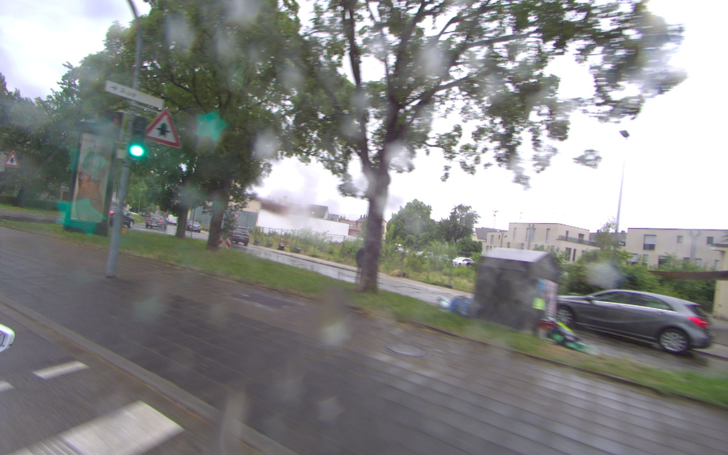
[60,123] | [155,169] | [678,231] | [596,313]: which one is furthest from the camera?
[678,231]

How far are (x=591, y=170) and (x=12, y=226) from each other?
1926 centimetres

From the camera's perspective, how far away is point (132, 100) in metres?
7.46

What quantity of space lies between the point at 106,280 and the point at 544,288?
881cm

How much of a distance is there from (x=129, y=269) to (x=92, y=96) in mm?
8259

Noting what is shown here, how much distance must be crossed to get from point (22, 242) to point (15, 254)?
9.56 feet

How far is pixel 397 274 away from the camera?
22356mm

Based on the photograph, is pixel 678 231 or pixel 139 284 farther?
pixel 678 231

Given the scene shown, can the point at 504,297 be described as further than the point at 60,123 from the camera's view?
No

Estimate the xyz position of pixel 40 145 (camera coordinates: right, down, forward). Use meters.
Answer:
(-36.17, -9.92, 41.66)

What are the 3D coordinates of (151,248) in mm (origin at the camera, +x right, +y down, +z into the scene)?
(-7554, 373, 13193)

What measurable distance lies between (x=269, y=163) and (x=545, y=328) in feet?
44.4

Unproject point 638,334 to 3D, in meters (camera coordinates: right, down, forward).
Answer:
(7.49, 2.57, 10.28)

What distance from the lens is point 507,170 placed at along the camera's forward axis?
875 centimetres

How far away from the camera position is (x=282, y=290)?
8221 millimetres

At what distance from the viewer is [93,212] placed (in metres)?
15.3

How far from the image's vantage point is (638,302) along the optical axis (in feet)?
34.4

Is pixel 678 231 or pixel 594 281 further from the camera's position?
pixel 678 231

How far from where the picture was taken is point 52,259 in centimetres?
894

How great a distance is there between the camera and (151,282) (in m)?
7.66

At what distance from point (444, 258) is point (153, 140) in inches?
1614

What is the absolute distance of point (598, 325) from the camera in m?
11.0

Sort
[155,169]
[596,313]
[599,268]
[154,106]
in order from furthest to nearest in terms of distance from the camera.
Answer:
1. [155,169]
2. [599,268]
3. [596,313]
4. [154,106]
